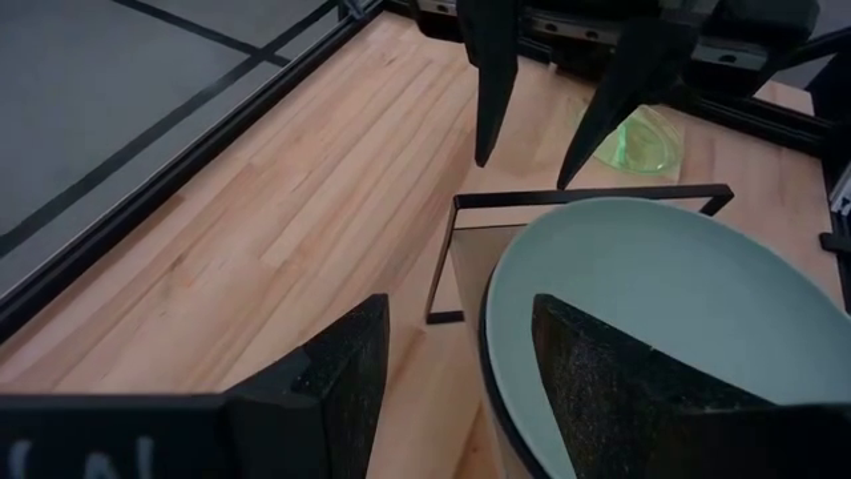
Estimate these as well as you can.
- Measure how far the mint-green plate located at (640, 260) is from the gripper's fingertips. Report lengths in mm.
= 199
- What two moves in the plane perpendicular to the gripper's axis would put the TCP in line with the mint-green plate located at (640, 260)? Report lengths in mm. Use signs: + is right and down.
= [121, 45]
